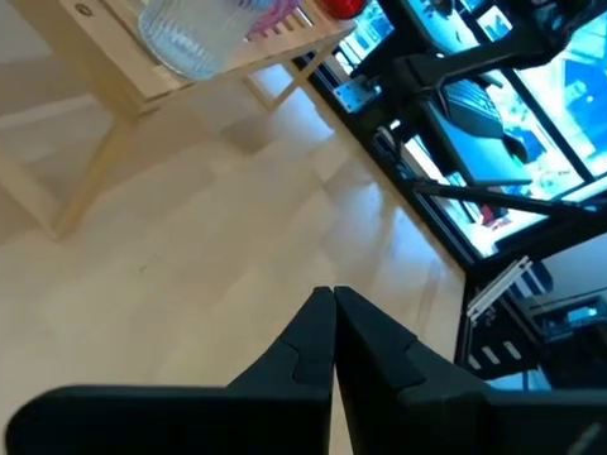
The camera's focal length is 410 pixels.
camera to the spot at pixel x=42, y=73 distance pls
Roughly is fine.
37 centimeters.

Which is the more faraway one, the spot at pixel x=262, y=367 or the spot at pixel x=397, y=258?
The spot at pixel x=397, y=258.

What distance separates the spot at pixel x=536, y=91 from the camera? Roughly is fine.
328 centimeters.

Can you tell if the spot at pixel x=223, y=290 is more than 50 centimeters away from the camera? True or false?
False.

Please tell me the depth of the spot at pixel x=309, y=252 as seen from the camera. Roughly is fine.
51 centimeters.

